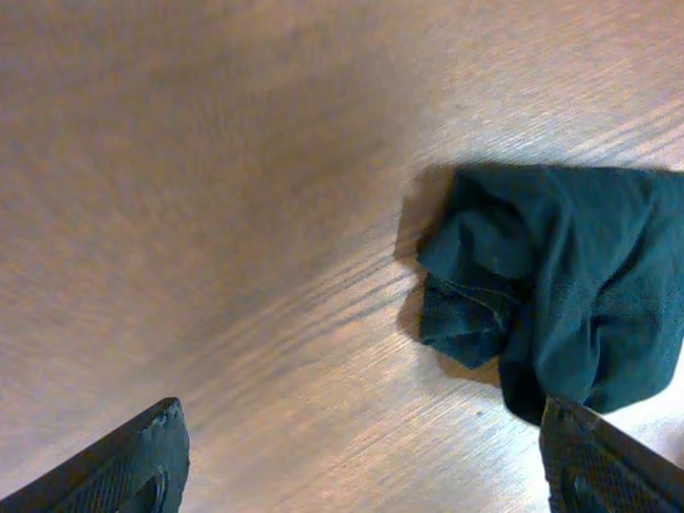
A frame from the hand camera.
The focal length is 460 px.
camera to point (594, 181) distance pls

26.4 centimetres

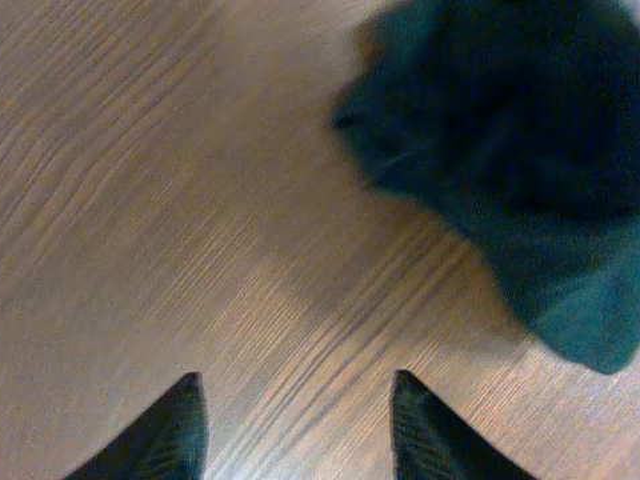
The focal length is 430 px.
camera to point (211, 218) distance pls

20.7 centimetres

